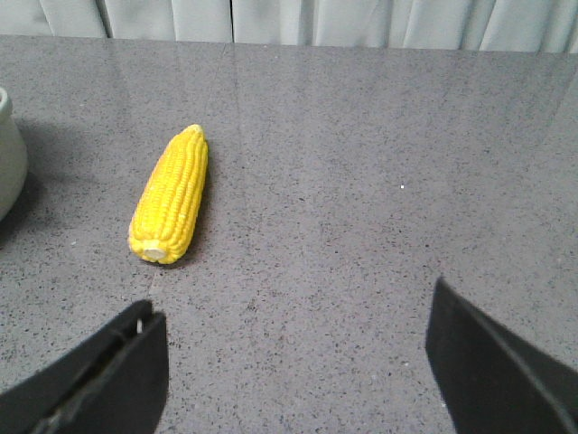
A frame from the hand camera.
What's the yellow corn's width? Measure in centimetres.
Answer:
5
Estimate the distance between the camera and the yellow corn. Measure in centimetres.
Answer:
35
